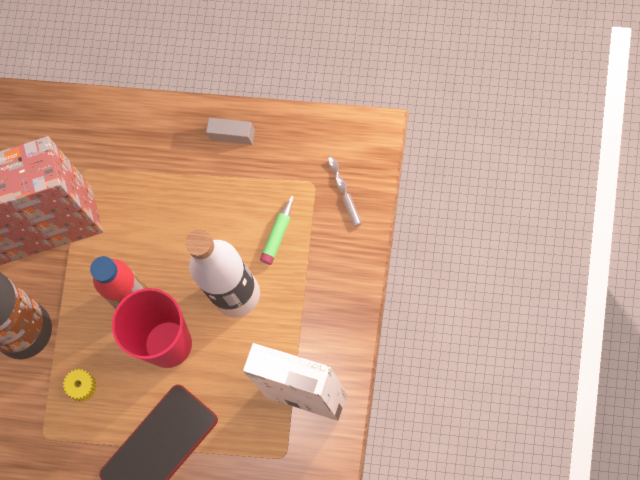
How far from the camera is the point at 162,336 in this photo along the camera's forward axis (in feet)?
6.92

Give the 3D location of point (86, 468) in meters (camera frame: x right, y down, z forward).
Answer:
(-0.285, 0.279, 2.084)

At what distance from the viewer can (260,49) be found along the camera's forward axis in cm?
311.8

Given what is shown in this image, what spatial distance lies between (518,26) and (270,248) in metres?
1.11

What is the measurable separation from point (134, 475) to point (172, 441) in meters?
0.06

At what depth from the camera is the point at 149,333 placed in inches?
83.18

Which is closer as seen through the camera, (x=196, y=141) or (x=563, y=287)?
(x=196, y=141)

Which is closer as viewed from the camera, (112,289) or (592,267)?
(592,267)

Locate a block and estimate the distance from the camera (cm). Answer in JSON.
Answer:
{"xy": [230, 131], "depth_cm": 214.8}

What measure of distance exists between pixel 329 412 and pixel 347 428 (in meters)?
0.06

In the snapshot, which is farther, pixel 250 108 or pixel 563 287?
pixel 563 287

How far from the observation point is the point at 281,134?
2171mm

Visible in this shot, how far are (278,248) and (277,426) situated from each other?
0.22 meters

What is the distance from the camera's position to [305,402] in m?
2.00

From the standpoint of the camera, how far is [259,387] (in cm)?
200.5

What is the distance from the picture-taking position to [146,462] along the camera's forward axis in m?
2.06

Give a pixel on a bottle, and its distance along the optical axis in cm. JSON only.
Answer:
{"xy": [114, 279], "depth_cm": 200.6}

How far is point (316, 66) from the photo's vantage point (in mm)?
3094

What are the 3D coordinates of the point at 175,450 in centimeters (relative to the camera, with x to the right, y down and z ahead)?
(-17.5, 25.5, 206.4)
